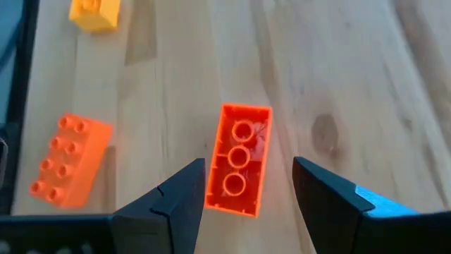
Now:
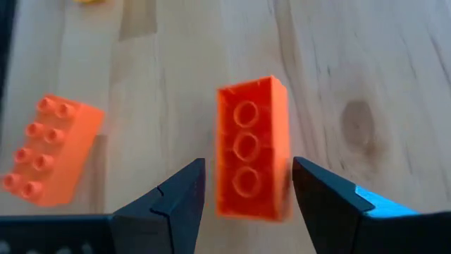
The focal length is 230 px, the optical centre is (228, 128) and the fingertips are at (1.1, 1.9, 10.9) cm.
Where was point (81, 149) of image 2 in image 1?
[94, 159]
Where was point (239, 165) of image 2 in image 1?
[230, 170]
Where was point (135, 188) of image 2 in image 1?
[141, 191]
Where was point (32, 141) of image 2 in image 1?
[55, 153]
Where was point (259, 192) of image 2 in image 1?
[243, 193]
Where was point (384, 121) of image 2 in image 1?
[346, 131]
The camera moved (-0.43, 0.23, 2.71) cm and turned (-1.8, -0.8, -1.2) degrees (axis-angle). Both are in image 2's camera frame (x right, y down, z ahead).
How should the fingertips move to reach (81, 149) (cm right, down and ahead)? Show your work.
In image 1: (94, 159)
Lens distortion: small
Corrected for the turn = (94, 159) rotated by (1.8, 0.8, 1.2) degrees = (98, 149)
Disparity in x = 98 - 81 = 17 px
Pixels from centre = 98 - 228 = -130 px
Depth = (focal length × move right - pixels from centre × move ahead) / disparity = (230 × (-0.43) - (-130) × 2.71) / 17 = (-98.9 - (-352.3)) / 17 = 253.4 / 17 = 14.9 cm
Right of the camera ≈ -9.7 cm
Down from the camera ≈ 1.4 cm
From the fingertips = (right, down, depth) - fingertips = (-9.7, 1.4, 14.9) - (1.1, 1.9, 10.9) = (-10.8, -0.5, 4.0) cm
Would closing now pinch that exact spot? no
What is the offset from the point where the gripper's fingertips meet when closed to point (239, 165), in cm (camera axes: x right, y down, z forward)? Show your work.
In image 1: (230, 170)
Lens distortion: small
Corrected for the turn = (230, 170) rotated by (1.8, 0.8, 1.2) degrees = (232, 163)
Disparity in x = 232 - 239 = -7 px, too small to triangulate
Depth by eye ≈ 10.2 cm
Right of the camera = (x - centre x) × depth / focal length = (239 - 228) × 10.2 / 230 = 0.5 cm
Down from the camera = (y - centre y) × depth / focal length = (165 - 128) × 10.2 / 230 = 1.6 cm
From the fingertips = (right, down, depth) - fingertips = (0.5, 1.6, 10.2) - (1.1, 1.9, 10.9) = (-0.6, -0.3, -0.7) cm
Would closing now pinch that exact spot? yes
